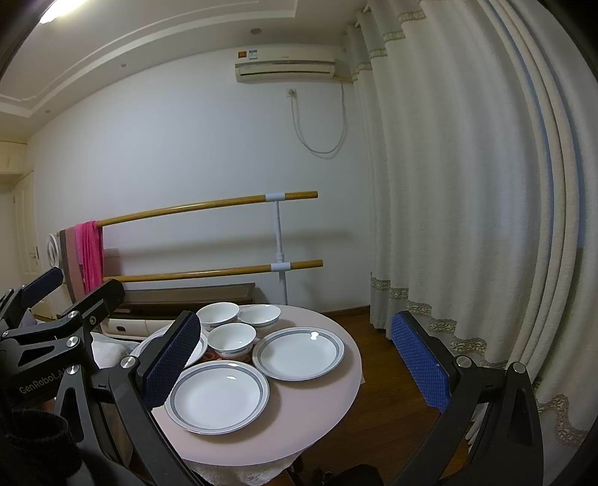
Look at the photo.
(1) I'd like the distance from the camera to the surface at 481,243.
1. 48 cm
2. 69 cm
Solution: 2
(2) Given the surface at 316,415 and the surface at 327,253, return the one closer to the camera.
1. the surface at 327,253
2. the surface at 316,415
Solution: 2
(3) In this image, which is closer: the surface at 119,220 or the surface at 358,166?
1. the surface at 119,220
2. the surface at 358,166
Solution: 1
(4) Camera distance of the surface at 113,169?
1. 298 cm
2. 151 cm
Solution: 2
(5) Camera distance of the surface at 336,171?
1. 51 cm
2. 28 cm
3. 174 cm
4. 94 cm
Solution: 3
